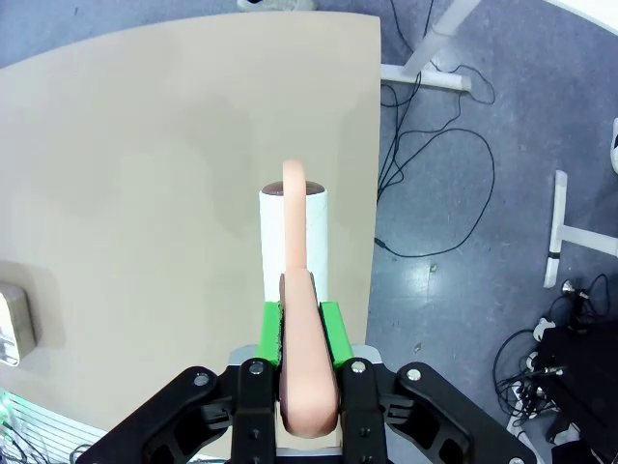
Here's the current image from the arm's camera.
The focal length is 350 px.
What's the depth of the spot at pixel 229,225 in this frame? around 0.395 m
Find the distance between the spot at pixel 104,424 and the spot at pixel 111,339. around 0.175 m
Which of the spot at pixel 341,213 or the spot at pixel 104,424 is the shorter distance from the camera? the spot at pixel 341,213
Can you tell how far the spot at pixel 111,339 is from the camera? around 0.422 m
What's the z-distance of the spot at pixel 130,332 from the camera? around 0.419 m
